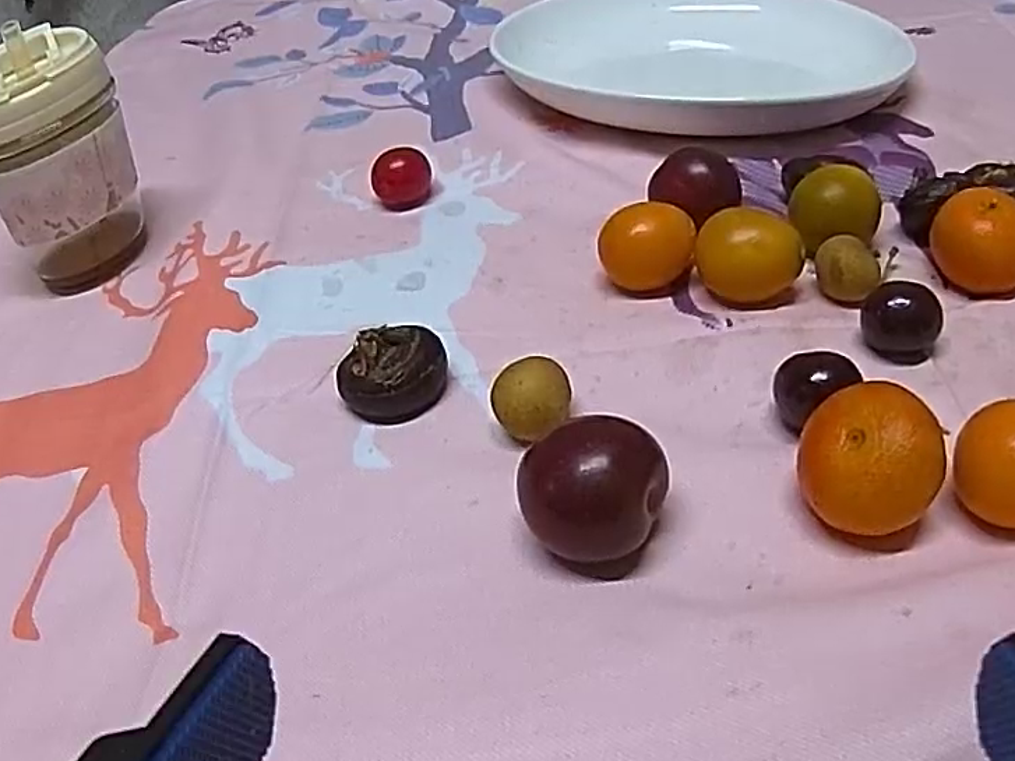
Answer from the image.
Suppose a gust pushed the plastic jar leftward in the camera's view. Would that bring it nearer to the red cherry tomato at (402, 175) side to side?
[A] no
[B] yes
[A] no
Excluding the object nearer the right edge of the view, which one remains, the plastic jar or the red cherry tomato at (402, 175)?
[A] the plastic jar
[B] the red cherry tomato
[A] the plastic jar
